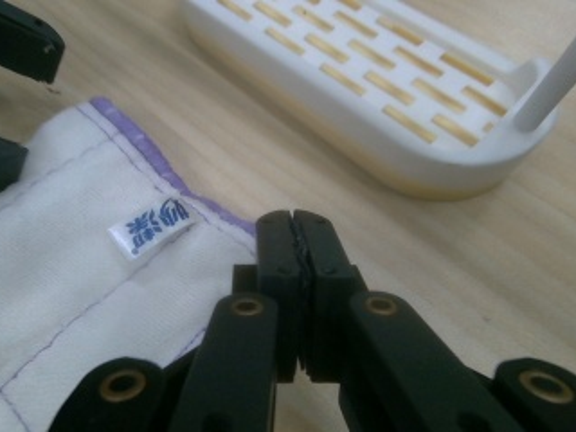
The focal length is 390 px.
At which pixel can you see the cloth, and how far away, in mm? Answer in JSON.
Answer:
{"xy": [8, 297], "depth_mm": 121}

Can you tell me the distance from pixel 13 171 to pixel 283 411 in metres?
0.12

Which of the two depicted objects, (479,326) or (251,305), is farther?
(479,326)

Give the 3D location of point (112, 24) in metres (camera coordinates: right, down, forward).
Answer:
(-0.087, -0.096, 0.187)

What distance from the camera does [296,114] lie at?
15.7 cm

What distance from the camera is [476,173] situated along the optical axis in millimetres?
129

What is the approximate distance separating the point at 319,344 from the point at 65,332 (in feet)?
0.24

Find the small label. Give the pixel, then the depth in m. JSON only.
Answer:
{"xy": [150, 224], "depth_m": 0.112}

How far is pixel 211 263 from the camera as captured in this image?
0.10 meters

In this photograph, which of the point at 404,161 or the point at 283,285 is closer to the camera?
the point at 283,285

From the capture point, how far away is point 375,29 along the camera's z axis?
0.17m

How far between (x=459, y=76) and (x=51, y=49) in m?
0.16

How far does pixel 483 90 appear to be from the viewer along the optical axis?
0.15 metres

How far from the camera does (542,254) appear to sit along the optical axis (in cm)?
13.9

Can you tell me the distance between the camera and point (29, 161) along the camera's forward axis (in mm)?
132

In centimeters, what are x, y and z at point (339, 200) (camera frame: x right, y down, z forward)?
(1.9, -0.6, 14.7)

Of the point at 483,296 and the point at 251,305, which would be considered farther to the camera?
the point at 483,296

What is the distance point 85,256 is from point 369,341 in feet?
0.31

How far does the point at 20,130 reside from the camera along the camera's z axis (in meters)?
0.16
